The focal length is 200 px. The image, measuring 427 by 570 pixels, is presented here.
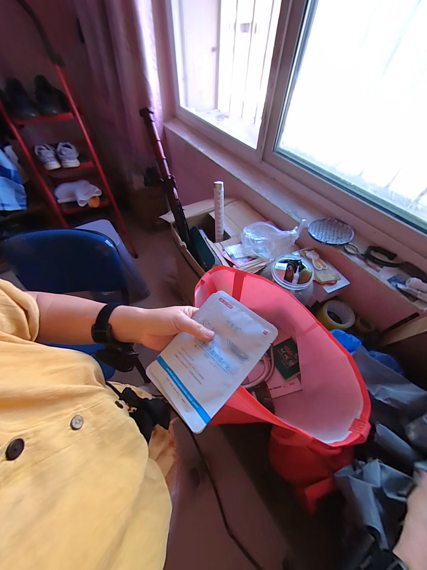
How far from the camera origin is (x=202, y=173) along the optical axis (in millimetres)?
1154

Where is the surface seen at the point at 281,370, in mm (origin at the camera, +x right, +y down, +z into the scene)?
(201, 252, 603)

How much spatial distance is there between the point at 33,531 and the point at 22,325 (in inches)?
8.85

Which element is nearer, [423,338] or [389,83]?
[423,338]

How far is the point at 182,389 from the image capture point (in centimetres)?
28.0

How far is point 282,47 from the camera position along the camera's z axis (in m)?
0.63

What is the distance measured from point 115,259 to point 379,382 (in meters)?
1.03

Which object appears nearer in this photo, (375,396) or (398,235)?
(375,396)

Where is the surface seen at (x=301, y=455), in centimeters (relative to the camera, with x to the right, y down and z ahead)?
(19.3, 37.2, 44.5)

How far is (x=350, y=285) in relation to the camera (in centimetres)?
66.6

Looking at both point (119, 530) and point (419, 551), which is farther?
point (419, 551)

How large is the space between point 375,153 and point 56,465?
180.7 centimetres

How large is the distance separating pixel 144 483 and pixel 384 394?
1.658ft

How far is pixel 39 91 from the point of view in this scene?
3.597 ft

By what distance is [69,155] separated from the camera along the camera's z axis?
1.27 meters

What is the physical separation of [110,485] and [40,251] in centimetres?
104.5

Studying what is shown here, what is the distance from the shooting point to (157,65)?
1065 millimetres

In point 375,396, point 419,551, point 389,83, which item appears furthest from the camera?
point 389,83

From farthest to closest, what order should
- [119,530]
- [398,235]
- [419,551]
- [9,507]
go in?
[398,235], [419,551], [119,530], [9,507]

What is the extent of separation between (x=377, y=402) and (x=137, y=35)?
154.0 centimetres

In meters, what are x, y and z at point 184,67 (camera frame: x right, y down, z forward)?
(-0.150, -1.122, 1.051)

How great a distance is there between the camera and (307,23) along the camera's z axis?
64.7 cm

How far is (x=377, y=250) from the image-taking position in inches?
26.47
